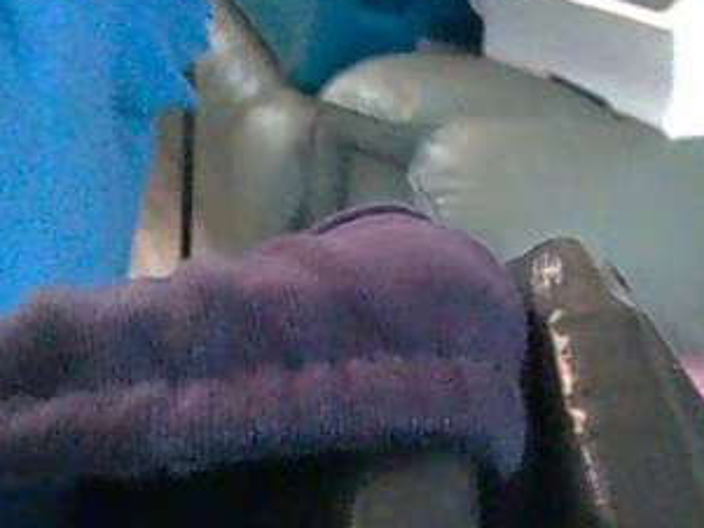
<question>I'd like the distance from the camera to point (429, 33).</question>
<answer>About 109.2 cm from the camera.</answer>
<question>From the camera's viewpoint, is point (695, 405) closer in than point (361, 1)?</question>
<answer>yep</answer>
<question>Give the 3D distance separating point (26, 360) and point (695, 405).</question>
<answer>Somewhere around 5.0 cm.</answer>
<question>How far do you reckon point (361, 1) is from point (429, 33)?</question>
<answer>Roughly 9.1 cm in a straight line.</answer>
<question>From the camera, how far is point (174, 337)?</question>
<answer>It's 6.9 cm away.</answer>
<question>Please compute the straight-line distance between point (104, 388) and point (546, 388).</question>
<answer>Roughly 3.2 cm in a straight line.</answer>
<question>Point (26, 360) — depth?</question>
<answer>Roughly 7.1 cm.</answer>
